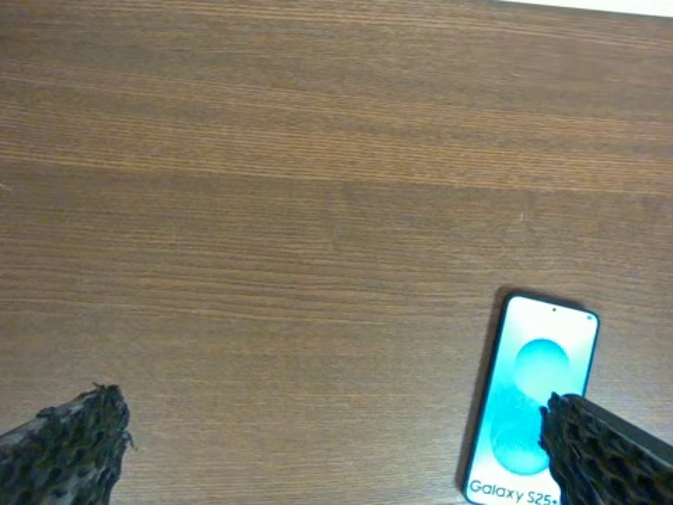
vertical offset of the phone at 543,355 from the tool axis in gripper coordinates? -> down: 14.8 centimetres
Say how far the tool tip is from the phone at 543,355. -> 29.4 centimetres
